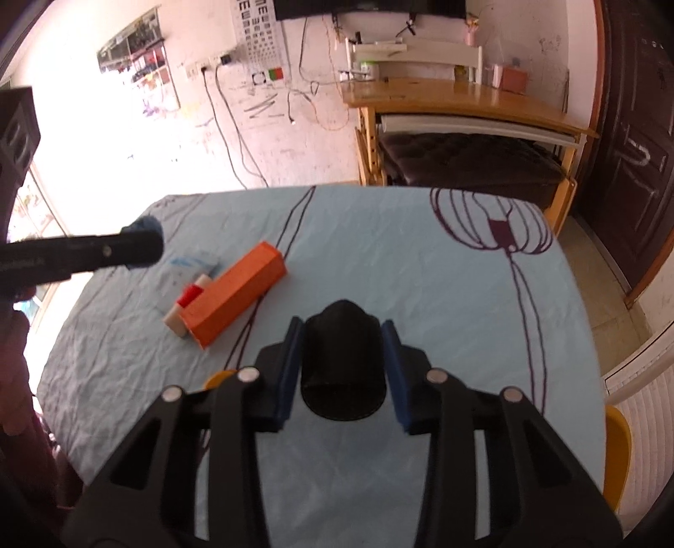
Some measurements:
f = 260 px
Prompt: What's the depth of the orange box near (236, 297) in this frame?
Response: 0.176 metres

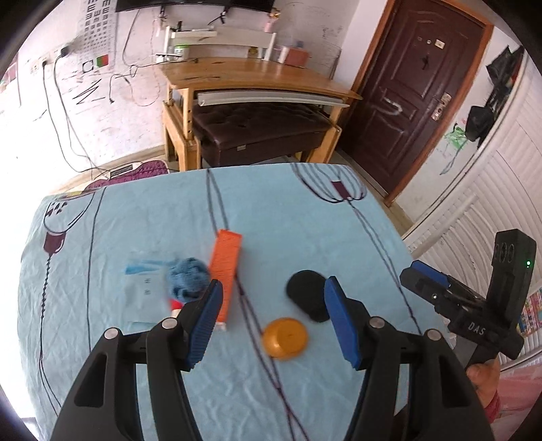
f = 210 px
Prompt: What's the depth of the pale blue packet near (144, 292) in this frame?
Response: 0.162 metres

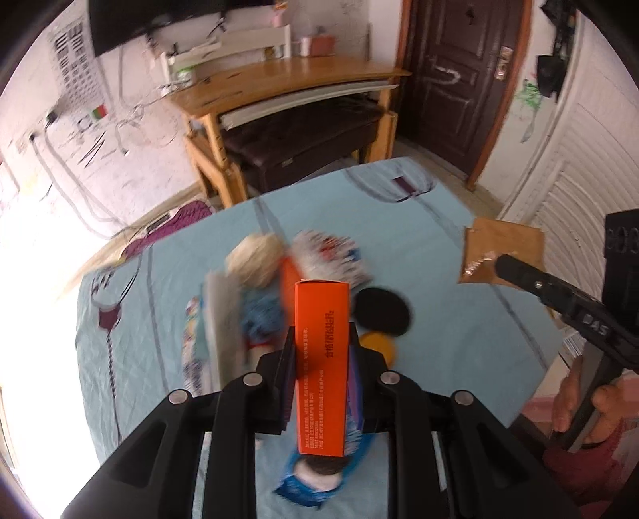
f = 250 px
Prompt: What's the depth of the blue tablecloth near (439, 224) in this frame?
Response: 0.296 metres

